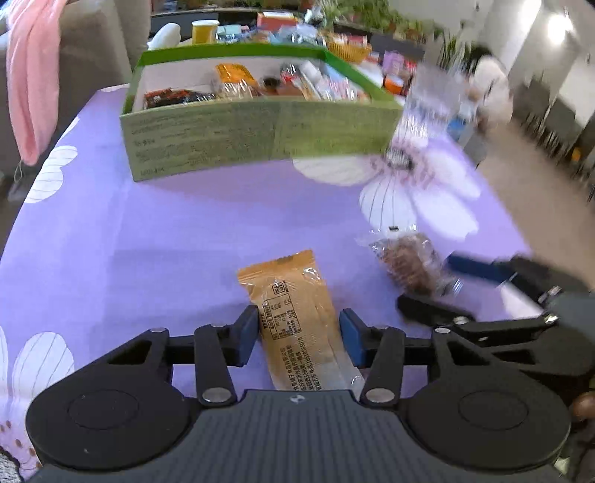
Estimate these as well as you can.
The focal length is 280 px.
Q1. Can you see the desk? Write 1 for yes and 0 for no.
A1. 1

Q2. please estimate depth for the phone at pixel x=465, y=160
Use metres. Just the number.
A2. not found

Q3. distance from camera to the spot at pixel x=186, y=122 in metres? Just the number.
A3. 0.189

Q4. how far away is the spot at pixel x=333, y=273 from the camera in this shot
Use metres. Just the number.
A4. 0.198

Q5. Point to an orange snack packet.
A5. x=294, y=316

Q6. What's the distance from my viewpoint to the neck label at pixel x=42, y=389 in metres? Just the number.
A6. no neck label in this image

